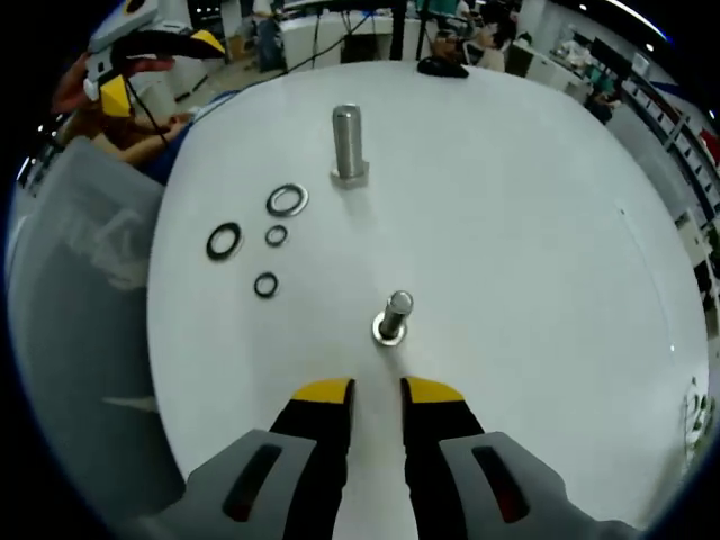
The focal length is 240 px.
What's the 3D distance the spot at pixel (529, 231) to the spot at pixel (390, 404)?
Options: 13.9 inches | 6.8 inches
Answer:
6.8 inches
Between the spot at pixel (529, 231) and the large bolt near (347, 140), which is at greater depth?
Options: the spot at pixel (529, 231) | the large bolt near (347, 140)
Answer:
the spot at pixel (529, 231)
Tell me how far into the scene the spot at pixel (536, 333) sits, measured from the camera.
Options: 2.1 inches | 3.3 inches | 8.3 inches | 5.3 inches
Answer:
5.3 inches
